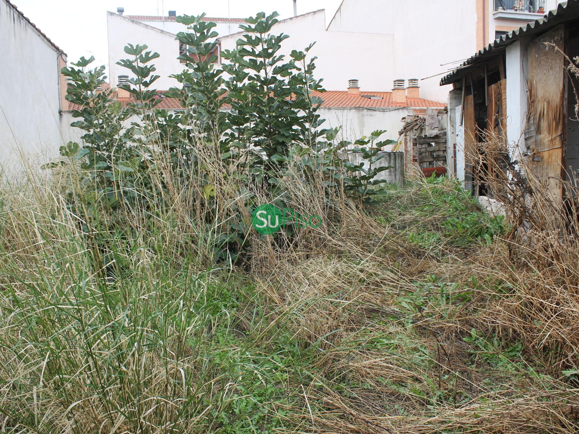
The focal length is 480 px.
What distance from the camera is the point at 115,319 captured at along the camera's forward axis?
1.87 meters

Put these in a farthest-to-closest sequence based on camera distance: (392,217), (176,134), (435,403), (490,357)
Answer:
(392,217) → (176,134) → (490,357) → (435,403)

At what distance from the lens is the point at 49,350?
5.92ft

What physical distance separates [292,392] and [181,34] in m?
3.65

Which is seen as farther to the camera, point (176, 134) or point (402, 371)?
point (176, 134)

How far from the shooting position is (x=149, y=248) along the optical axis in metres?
2.49

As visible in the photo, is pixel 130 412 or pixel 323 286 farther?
pixel 323 286

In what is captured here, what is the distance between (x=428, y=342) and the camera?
2.87 m

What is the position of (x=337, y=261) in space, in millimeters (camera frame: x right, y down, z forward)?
(391, 366, 3880)

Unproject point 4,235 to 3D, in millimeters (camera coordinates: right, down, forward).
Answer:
(-1629, 108, 2708)

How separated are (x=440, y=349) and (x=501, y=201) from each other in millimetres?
1266

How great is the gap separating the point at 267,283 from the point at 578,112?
4.40 m

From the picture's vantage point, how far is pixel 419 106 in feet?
62.2

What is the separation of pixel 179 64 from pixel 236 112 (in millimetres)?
17773

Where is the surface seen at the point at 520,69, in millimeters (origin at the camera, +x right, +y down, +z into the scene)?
(2671, -1705, 5513)

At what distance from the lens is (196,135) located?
3.63m

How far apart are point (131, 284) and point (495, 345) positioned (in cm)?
212

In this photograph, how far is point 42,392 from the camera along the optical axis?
188 cm

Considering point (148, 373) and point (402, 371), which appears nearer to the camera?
point (148, 373)

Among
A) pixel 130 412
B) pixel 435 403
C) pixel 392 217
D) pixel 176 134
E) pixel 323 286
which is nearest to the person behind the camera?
pixel 130 412

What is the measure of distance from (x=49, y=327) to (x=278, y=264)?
2.07 metres

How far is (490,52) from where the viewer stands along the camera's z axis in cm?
610

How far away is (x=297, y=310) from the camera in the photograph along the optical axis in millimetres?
3111
